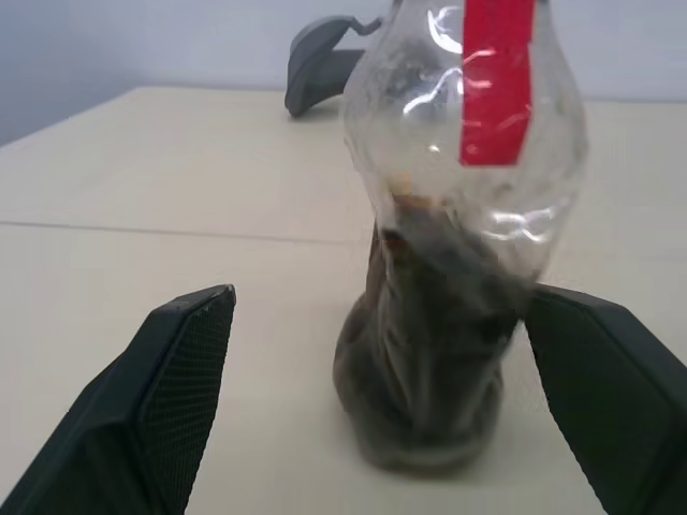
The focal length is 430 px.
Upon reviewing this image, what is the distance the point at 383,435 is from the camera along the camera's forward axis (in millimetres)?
113

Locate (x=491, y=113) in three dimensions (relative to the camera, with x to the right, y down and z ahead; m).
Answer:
(0.023, -0.023, 0.066)

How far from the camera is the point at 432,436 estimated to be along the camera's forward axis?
10.7cm

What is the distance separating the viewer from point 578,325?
0.248ft

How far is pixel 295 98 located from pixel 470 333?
0.436 meters

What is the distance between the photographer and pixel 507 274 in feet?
0.269

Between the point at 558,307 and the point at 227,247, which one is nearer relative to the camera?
the point at 558,307

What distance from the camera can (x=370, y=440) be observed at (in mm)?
118

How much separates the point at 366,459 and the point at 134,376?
8.8 centimetres

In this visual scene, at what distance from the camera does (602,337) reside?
69mm

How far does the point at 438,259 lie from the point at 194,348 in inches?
1.81

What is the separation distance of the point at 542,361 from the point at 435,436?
0.116 ft

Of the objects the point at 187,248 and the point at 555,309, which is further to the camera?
the point at 187,248

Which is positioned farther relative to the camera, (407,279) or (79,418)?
(407,279)

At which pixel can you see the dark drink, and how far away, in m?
(429, 354), 0.090 m

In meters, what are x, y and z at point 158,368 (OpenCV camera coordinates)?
(-0.028, 0.017, 0.064)

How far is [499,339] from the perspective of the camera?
90 millimetres

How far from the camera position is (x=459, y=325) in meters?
0.085
